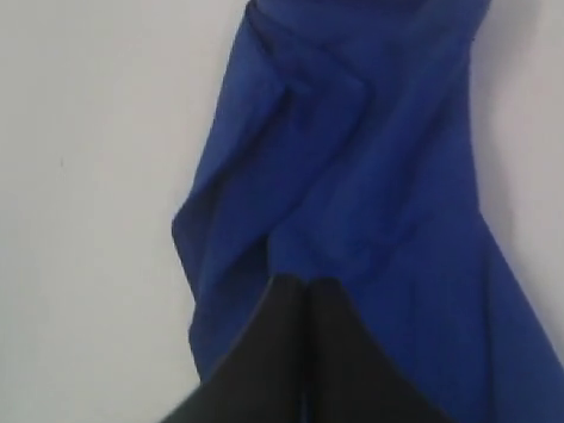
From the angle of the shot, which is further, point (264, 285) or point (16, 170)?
point (16, 170)

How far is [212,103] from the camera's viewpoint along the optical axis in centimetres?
34.3

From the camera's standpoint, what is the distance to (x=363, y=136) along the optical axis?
277 millimetres

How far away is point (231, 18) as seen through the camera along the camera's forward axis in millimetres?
350

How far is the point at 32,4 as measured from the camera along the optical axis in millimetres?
433

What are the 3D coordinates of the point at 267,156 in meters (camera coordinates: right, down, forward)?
(-0.007, -0.028, 0.299)

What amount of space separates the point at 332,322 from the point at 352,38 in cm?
21.4

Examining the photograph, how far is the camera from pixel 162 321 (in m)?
0.330

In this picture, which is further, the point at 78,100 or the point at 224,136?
the point at 78,100

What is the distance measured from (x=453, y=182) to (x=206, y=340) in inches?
5.70

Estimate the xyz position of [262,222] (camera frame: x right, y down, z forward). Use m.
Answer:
(-0.010, 0.005, 0.299)

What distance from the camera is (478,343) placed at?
9.85 inches

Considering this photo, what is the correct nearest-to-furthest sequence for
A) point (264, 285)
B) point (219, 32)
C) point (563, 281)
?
point (563, 281) < point (264, 285) < point (219, 32)

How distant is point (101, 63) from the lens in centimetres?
39.0

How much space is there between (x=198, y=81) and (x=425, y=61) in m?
0.150

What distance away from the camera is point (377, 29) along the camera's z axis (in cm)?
27.9

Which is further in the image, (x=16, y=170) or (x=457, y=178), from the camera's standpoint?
(x=16, y=170)

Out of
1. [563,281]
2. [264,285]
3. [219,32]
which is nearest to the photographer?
[563,281]

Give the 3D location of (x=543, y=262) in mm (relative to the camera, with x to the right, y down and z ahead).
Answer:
(111, 22, 251)

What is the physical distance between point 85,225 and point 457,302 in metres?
0.228

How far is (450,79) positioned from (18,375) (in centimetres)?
30.0

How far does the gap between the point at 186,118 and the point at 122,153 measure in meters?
0.049

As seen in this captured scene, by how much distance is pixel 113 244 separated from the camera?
1.166 ft
